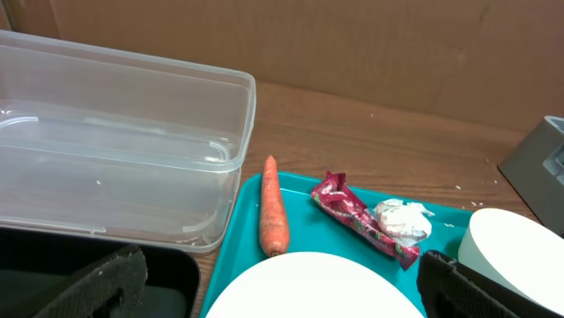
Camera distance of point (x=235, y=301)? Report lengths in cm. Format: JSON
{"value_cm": 21.6}
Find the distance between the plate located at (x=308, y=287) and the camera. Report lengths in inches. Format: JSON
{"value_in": 9.5}
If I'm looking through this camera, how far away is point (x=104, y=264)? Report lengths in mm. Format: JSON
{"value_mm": 76}
